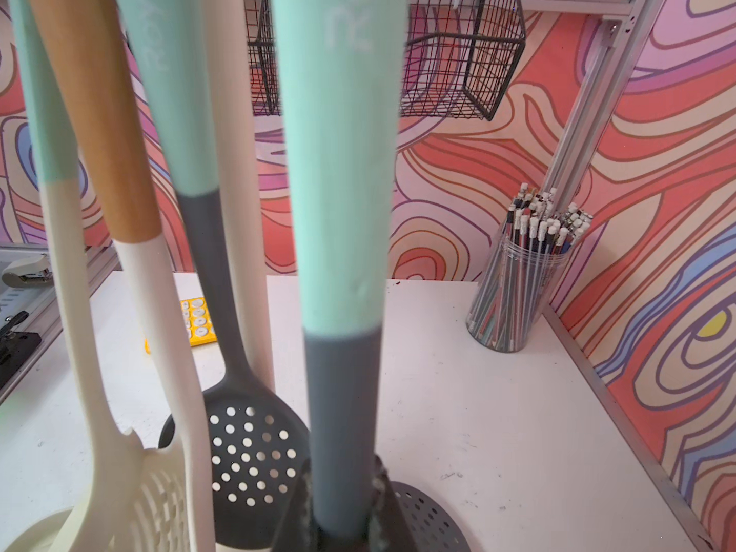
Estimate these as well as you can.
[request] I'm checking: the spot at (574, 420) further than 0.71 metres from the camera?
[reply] no
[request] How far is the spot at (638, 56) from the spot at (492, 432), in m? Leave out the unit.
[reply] 0.474
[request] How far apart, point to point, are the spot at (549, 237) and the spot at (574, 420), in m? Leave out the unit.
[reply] 0.206
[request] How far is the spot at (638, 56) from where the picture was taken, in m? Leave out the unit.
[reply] 0.470
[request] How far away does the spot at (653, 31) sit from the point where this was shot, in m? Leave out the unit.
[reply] 0.453
